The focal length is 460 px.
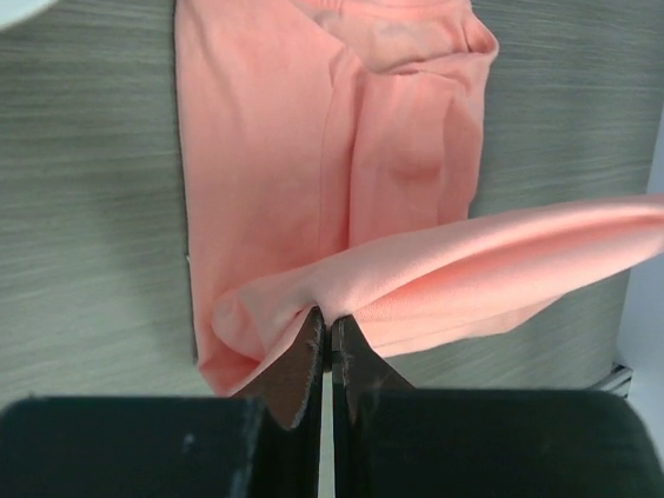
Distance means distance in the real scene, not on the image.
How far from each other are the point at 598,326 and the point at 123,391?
562mm

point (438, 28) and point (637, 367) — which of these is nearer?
point (438, 28)

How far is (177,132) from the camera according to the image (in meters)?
0.254

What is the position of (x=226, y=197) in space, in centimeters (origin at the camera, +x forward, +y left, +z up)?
(27.1, 6.1, 3.0)

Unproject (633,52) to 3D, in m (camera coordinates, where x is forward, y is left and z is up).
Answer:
(0.476, -0.316, 0.206)

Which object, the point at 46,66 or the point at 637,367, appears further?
the point at 637,367

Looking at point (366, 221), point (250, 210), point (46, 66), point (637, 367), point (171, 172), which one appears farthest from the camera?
point (637, 367)

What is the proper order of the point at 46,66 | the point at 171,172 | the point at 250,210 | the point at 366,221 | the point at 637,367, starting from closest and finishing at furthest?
the point at 46,66, the point at 171,172, the point at 250,210, the point at 366,221, the point at 637,367

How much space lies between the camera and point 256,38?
0.256 m

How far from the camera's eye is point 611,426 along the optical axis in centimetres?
3.2

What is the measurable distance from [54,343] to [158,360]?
0.185ft

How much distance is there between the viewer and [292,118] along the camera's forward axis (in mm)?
278

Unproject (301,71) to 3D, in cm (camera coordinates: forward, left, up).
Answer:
(27.5, 1.8, 10.5)

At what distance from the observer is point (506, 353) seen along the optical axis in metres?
0.478

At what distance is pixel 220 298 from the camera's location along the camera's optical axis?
27.8cm

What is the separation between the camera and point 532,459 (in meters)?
0.031

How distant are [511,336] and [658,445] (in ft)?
1.346

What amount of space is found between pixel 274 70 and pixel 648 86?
1.511 ft

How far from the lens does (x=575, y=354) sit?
0.563 m

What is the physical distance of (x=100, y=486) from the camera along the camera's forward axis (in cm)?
3.0

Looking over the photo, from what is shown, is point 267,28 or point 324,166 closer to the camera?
point 267,28

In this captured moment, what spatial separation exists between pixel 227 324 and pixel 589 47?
417 millimetres

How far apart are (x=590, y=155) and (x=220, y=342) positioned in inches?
16.54
